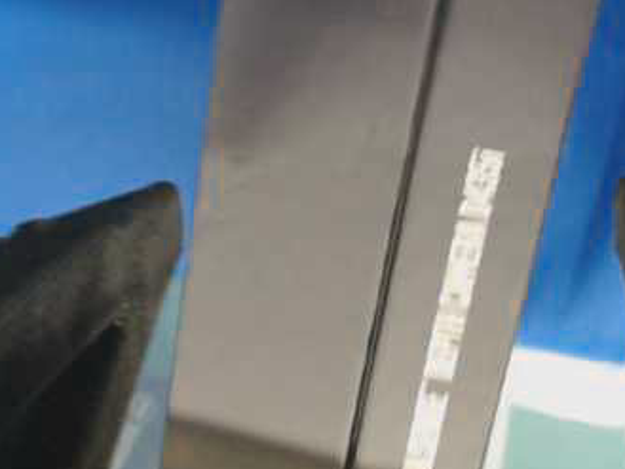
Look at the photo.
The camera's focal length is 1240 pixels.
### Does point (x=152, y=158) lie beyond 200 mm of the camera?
yes

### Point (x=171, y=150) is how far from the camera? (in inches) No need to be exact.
approximately 11 in

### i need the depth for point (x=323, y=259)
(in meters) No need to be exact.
approximately 0.19 m

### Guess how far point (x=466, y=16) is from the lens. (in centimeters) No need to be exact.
approximately 17 cm

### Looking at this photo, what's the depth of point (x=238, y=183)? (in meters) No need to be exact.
approximately 0.18 m

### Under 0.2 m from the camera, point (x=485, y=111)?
yes

